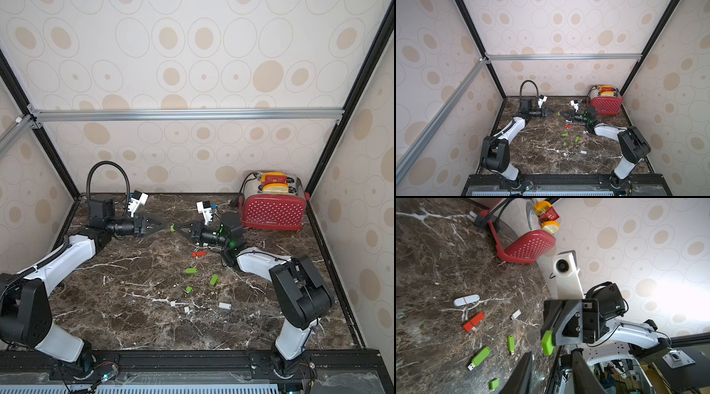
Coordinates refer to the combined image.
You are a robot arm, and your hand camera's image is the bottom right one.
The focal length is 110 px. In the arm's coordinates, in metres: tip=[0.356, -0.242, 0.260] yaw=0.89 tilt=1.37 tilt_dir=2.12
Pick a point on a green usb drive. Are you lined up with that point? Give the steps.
Green usb drive: at (546, 344)
Where the gripper would land, going straight down: (430, 378)
Gap right in the image ≈ 0.007 m
Gap up in the image ≈ 0.015 m
Image right, in the arm's axes = (cos(yaw), sin(yaw)) = (cos(0.89), sin(0.89)) = (0.629, 0.777)
Image up, in the arm's axes = (-sin(yaw), cos(yaw)) = (-0.777, 0.629)
Move = gap right · image right + gap up · image up = 0.007 · (0.629, 0.777) + 0.015 · (-0.777, 0.629) = (-0.007, 0.015) m
Goal = tip + move = (0.356, -0.242) + (-0.007, 0.015) = (0.349, -0.227) m
Distance to move = √((-0.007)² + 0.015²) = 0.017 m
Lined up (within 0.02 m)? 0.017 < 0.02, so yes
